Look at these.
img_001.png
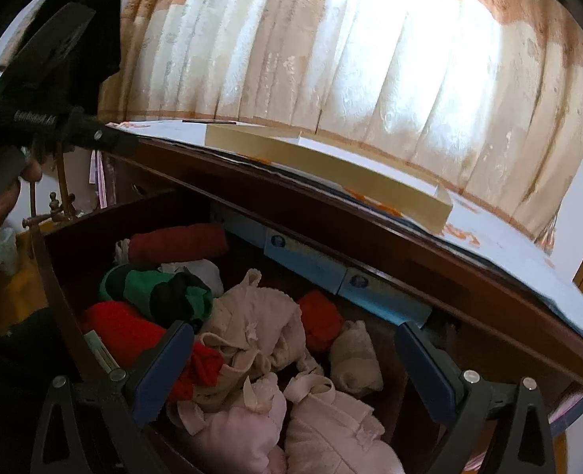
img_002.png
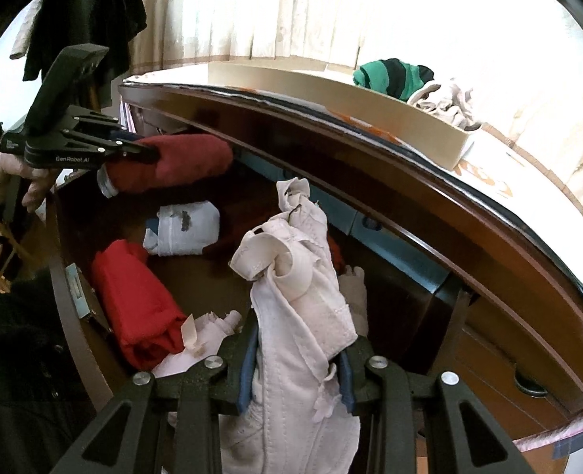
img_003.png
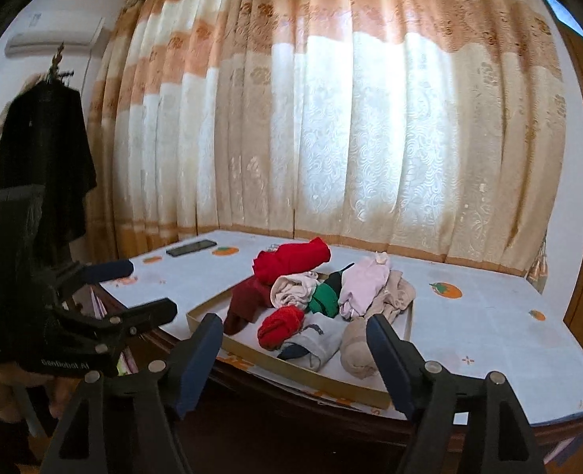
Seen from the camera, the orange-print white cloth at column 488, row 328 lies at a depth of 30.4 centimetres.
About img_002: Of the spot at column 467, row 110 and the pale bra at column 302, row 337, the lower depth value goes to the pale bra at column 302, row 337.
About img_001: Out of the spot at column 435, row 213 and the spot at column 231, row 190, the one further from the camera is the spot at column 231, row 190.
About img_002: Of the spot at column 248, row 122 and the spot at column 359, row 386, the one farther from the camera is the spot at column 248, row 122.
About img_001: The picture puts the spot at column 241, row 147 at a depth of 22.1 centimetres.
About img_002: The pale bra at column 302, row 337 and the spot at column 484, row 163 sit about 24.2 centimetres from each other.
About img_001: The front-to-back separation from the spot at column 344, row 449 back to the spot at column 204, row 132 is 28.7 centimetres.
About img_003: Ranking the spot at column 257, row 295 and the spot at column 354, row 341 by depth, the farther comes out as the spot at column 257, row 295.
